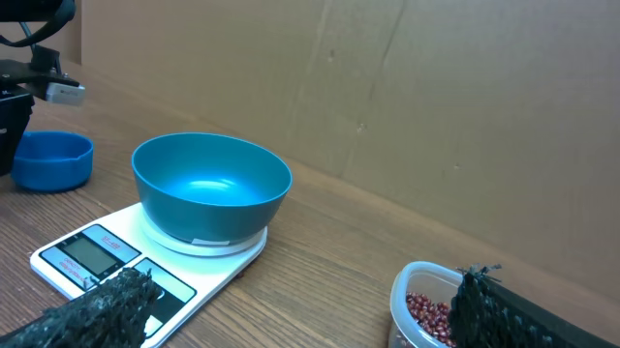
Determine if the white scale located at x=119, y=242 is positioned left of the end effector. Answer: yes
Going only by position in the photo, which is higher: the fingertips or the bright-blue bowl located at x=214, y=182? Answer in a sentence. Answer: In the photo, the bright-blue bowl located at x=214, y=182 appears higher than the fingertips.
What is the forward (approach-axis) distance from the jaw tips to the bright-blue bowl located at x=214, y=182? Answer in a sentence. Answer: Looking down the gripper's axis, the fingertips are behind the bright-blue bowl located at x=214, y=182 by 29.8 cm.
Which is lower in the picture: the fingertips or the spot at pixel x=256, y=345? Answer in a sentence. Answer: In the picture, the spot at pixel x=256, y=345 appears lower than the fingertips.
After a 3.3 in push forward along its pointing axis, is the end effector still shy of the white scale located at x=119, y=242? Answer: yes
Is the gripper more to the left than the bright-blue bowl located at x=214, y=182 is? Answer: no
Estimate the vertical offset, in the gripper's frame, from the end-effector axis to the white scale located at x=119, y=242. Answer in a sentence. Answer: The up/down move of the end effector in its own frame that lines it up with the white scale located at x=119, y=242 is 12.1 cm down.
